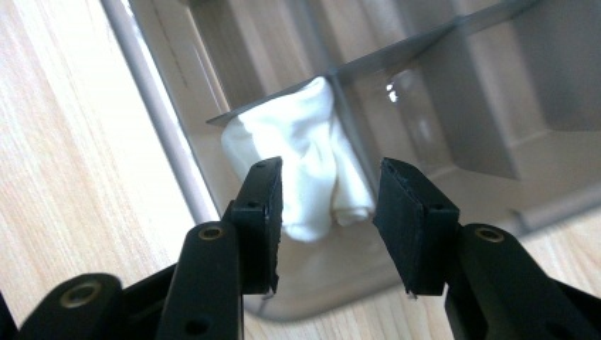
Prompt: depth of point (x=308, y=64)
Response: 177 mm.

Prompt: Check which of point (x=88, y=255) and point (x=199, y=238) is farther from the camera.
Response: Point (x=88, y=255).

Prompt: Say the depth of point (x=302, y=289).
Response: 114 mm.

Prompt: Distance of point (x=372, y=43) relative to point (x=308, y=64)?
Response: 39 mm.

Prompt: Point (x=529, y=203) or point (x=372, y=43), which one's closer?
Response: Point (x=529, y=203).

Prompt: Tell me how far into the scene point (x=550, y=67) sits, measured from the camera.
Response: 166 mm.

